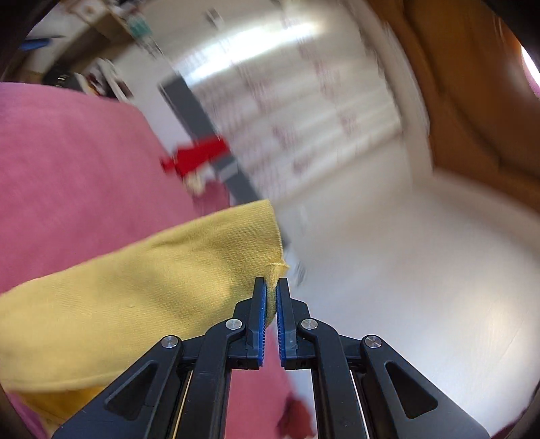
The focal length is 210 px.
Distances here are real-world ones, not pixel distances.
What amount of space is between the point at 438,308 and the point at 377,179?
1.617 m

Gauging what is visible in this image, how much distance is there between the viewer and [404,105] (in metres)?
1.838

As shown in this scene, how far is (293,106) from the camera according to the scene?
156.7 centimetres

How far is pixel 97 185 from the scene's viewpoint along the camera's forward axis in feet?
1.469

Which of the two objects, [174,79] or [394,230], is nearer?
[174,79]

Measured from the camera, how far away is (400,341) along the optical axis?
4.540ft

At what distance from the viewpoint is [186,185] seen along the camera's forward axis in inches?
54.48

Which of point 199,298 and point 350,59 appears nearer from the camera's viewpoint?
point 199,298

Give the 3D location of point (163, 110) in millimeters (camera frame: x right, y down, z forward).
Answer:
(-779, -880, 1224)

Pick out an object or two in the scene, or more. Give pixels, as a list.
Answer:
- cuff (275, 270)

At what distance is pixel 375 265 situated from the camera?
2.068m

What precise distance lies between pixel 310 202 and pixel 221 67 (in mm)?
1486

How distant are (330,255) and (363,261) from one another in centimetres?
43.0

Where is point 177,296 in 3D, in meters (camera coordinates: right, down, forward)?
(-0.061, 0.044, 0.126)

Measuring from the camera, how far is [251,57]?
4.151 feet

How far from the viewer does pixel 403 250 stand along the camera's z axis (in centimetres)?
200.6

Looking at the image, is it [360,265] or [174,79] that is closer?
[174,79]

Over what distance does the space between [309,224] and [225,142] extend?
116.7cm
